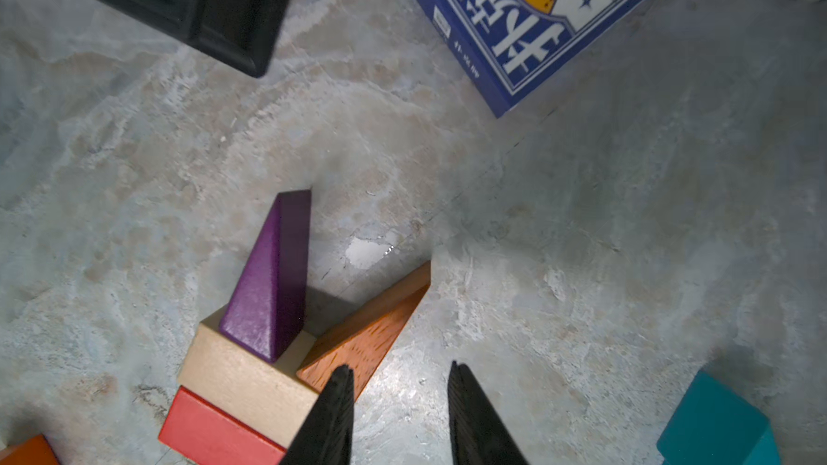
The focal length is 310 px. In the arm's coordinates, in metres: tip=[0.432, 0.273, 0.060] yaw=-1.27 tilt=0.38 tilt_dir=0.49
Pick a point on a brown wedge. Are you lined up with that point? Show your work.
Brown wedge: pixel (366, 328)
Going straight down, the gripper lands at: (405, 333)
Offset right in the image ≈ -0.014 m
Offset up in the image ≈ 0.012 m
Image right, in the arm's axes = (cos(yaw), sin(yaw)) = (cos(-1.27), sin(-1.27)) = (0.296, -0.955)
Image up, in the arm's axes = (-sin(yaw), cos(yaw)) = (0.955, 0.296)
Move = offset right × image right + offset up × image up = -0.014 × (0.296, -0.955) + 0.012 × (0.955, 0.296) = (0.007, 0.017) m
New position = tip + move = (0.432, 0.273) + (0.007, 0.017) = (0.439, 0.290) m
Length of the move = √(0.007² + 0.017²) = 0.018 m
Lined up (within 0.02 m)? 0.018 < 0.02, so yes
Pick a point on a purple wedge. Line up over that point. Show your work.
Purple wedge: pixel (271, 284)
Going straight down, the gripper lands at: (405, 333)
Offset right in the image ≈ -0.051 m
Offset up in the image ≈ 0.027 m
Image right, in the arm's axes = (cos(yaw), sin(yaw)) = (cos(-1.27), sin(-1.27)) = (0.296, -0.955)
Image up, in the arm's axes = (-sin(yaw), cos(yaw)) = (0.955, 0.296)
Move = offset right × image right + offset up × image up = -0.051 × (0.296, -0.955) + 0.027 × (0.955, 0.296) = (0.011, 0.057) m
New position = tip + move = (0.432, 0.273) + (0.011, 0.057) = (0.443, 0.330) m
Length of the move = √(0.011² + 0.057²) = 0.058 m
Lined up before the move (within 0.02 m)? 0.058 ≥ 0.02, so no
